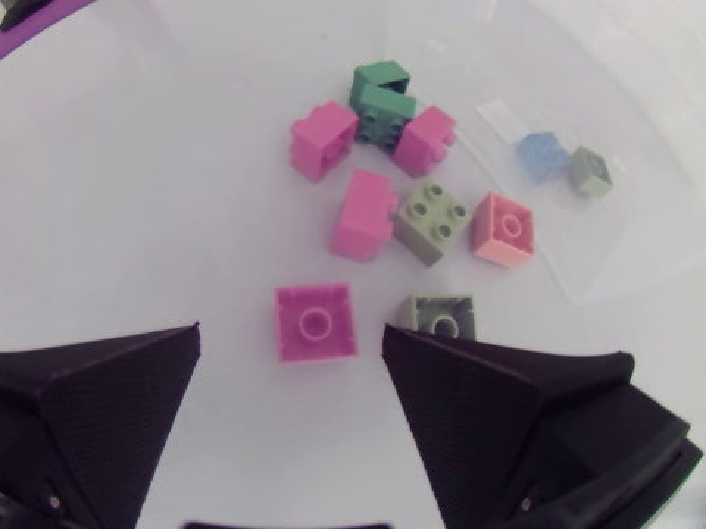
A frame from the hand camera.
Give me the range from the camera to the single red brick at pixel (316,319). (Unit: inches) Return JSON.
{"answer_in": 5.4}
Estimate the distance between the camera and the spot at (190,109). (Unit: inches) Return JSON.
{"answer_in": 7.4}
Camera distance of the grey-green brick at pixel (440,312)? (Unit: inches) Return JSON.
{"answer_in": 5.9}
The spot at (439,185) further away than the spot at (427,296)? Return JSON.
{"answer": true}
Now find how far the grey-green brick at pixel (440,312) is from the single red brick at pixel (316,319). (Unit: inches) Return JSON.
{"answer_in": 2.2}
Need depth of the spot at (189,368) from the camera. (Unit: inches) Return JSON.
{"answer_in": 3.5}
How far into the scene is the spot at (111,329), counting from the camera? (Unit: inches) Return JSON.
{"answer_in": 5.2}
